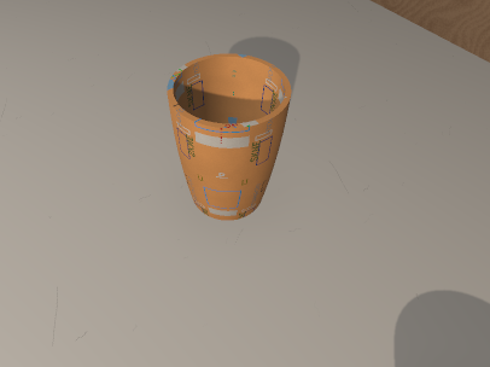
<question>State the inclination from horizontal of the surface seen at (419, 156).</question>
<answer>around 0 deg</answer>
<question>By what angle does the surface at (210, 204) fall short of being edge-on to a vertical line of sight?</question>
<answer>around 8 deg</answer>
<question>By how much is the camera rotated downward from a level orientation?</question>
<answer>around 51 deg</answer>
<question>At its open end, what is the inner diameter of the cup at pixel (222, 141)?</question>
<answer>around 6.7 cm</answer>
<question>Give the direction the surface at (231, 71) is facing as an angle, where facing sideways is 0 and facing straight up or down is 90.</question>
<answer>around 1 deg</answer>
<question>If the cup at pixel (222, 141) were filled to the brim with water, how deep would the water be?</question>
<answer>around 9.3 cm</answer>
